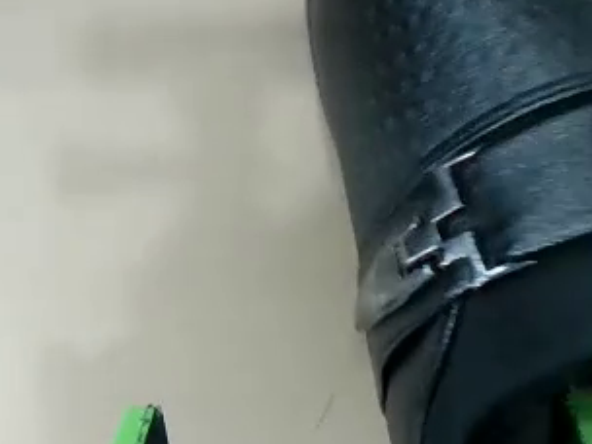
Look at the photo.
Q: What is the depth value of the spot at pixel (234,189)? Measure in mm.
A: It's roughly 186 millimeters from the lens.
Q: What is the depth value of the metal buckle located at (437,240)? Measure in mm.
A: It's roughly 109 millimeters from the lens.
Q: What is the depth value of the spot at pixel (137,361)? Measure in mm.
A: It's roughly 197 millimeters from the lens.
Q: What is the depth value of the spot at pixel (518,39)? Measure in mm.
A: It's roughly 111 millimeters from the lens.
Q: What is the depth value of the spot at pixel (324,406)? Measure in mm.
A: It's roughly 199 millimeters from the lens.
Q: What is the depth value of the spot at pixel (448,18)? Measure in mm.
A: It's roughly 118 millimeters from the lens.
